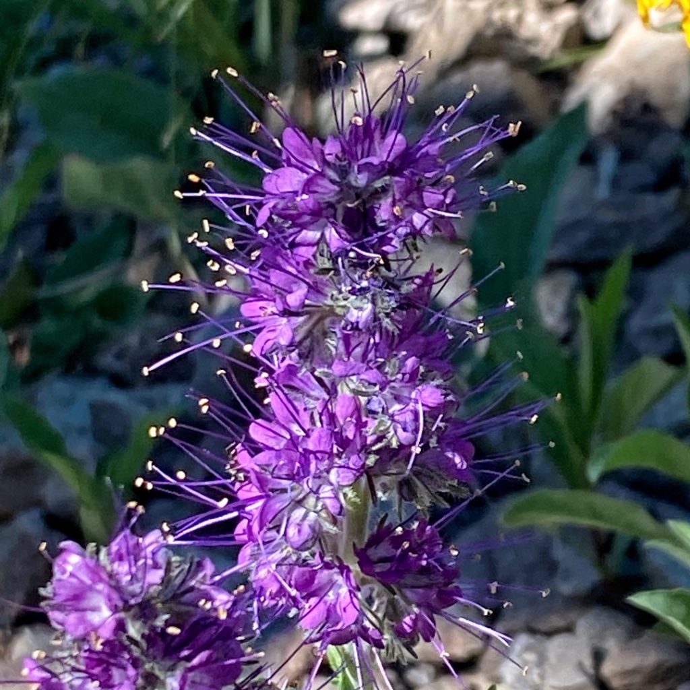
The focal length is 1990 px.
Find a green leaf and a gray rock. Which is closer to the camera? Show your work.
Green leaf: pixel (526, 209), depth ≈ 33.4 cm
Gray rock: pixel (494, 91), depth ≈ 40.4 cm
Compare the depths: 33.4 < 40.4
Closer: green leaf
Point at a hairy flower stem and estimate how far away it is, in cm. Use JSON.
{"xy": [356, 521], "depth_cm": 23.2}
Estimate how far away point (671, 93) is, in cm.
40.3
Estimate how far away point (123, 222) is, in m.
0.397
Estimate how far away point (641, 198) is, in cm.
37.9
